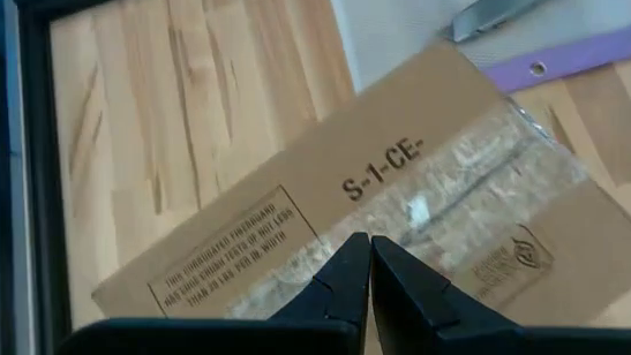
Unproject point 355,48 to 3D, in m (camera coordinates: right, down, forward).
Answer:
(0.040, -0.125, 0.364)

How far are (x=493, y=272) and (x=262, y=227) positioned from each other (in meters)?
0.124

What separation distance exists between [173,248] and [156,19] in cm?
32.3

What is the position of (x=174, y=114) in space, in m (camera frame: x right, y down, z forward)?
(-0.146, -0.065, 0.396)

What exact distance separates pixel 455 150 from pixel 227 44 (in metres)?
0.293

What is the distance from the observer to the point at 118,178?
0.389 metres

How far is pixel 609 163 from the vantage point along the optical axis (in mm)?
298

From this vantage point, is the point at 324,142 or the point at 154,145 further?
the point at 154,145

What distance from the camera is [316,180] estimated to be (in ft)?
0.694

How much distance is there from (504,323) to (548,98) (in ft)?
1.090

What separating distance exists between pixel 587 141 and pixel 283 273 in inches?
11.20

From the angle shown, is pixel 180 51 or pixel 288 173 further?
pixel 180 51

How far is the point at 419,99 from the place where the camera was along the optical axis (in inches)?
8.38

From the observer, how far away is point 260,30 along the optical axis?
39.8 centimetres

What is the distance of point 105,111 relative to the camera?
0.415 metres

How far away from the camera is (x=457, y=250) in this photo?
186 mm

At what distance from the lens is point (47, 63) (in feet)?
1.459

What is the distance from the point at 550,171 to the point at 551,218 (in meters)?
0.025

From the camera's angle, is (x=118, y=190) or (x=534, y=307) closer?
(x=534, y=307)

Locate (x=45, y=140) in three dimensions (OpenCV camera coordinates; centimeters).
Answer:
(-28.6, -4.0, 40.9)

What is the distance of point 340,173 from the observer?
21.0 centimetres
